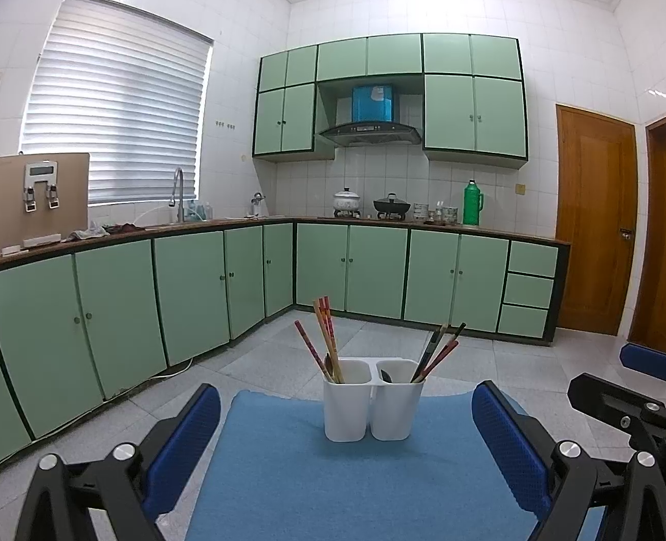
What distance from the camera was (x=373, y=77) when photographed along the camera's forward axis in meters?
2.242

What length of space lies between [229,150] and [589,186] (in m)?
3.182

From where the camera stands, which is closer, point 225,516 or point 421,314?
point 225,516

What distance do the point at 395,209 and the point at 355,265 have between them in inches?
21.83

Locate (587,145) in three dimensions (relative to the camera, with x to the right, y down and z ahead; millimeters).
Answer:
(2222, -1167, 1931)

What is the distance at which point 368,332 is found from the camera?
7.389 ft

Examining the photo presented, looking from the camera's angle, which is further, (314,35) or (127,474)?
(314,35)

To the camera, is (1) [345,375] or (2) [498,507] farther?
(1) [345,375]

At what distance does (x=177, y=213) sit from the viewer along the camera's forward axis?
6.493 feet

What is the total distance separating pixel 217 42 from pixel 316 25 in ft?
4.210

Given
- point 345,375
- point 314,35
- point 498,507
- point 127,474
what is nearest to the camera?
point 127,474

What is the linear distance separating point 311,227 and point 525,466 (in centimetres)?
252.9

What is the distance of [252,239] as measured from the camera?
209.0 centimetres

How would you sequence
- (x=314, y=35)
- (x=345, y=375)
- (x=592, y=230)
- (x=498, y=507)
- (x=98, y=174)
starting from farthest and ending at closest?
(x=314, y=35)
(x=592, y=230)
(x=98, y=174)
(x=345, y=375)
(x=498, y=507)

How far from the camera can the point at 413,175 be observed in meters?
2.647

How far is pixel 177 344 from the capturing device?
153.1 cm

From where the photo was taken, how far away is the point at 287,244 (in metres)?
2.541

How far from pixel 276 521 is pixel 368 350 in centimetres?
171.9

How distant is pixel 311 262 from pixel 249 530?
236.9cm

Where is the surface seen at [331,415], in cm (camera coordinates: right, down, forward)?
(-0.4, 21.8, 43.8)

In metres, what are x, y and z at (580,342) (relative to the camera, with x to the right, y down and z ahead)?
(2.042, 0.554, 1.942)

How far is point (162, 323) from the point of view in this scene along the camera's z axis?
4.732 ft

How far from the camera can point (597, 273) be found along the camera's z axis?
207.8cm
